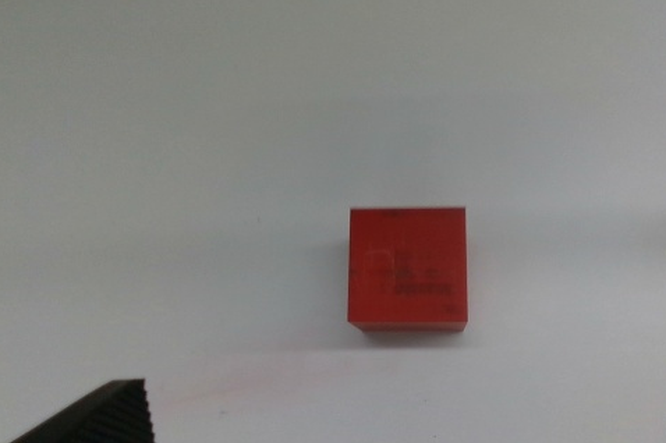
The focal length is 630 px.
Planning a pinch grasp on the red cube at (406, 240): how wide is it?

0.049 m.

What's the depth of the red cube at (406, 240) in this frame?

0.271 m.

